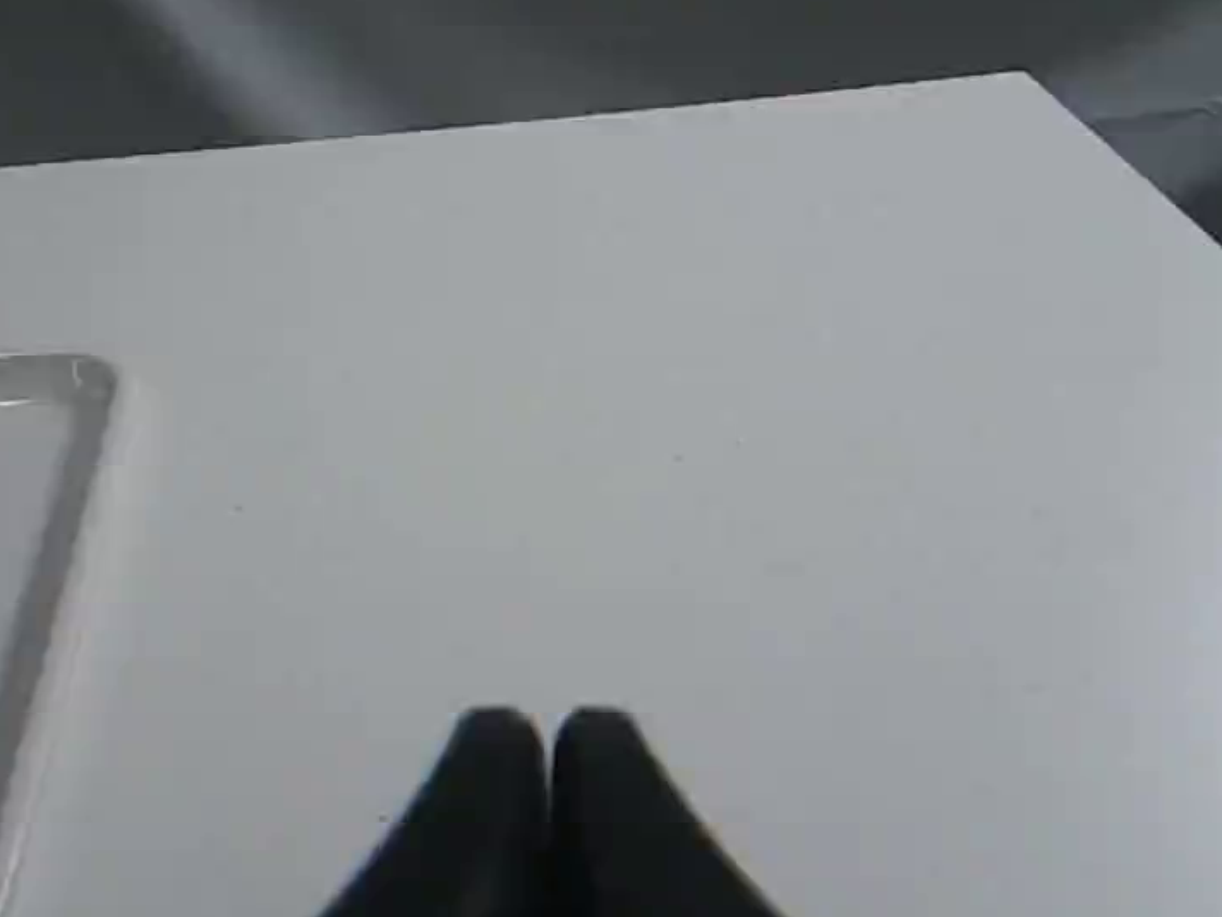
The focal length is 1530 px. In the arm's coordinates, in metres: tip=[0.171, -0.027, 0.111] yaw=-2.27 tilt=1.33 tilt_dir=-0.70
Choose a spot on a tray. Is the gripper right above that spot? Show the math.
Tray: pixel (33, 605)
Going straight down, the gripper lands: below the image
Offset right in the image ≈ -0.132 m
Offset up in the image ≈ 0.227 m
Image right, in the arm's axes = (cos(yaw), sin(yaw)) = (cos(-2.27), sin(-2.27)) = (-0.644, -0.765)
Image up, in the arm's axes = (-sin(yaw), cos(yaw)) = (0.765, -0.644)
Move = offset right × image right + offset up × image up = -0.132 × (-0.644, -0.765) + 0.227 × (0.765, -0.644) = (0.259, -0.045) m
New position = tip + move = (0.171, -0.027) + (0.259, -0.045) = (0.430, -0.072) m
Distance to move = √(0.259² + (-0.045)²) = 0.263 m
Lined up (within 0.02 m)? 0.263 ≥ 0.02, so no
